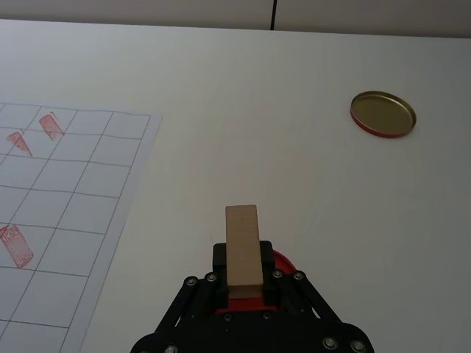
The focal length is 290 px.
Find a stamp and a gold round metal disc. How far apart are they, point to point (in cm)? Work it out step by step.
Stamp: pixel (51, 128), depth ≈ 27.6 cm
Gold round metal disc: pixel (378, 112), depth ≈ 28.8 cm
Gap in the image plane ≈ 32.0 cm
Depth gap = 28.8 − 27.6 = 1.2 cm
Straight-line distance = √(gap in the image plane² + depth gap²) = √(32.0² + 1.2²) = 32.0 cm
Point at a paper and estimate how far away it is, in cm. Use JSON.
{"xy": [72, 162], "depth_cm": 25.7}
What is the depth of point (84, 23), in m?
0.37
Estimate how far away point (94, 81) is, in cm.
30.7
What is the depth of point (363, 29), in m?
0.37
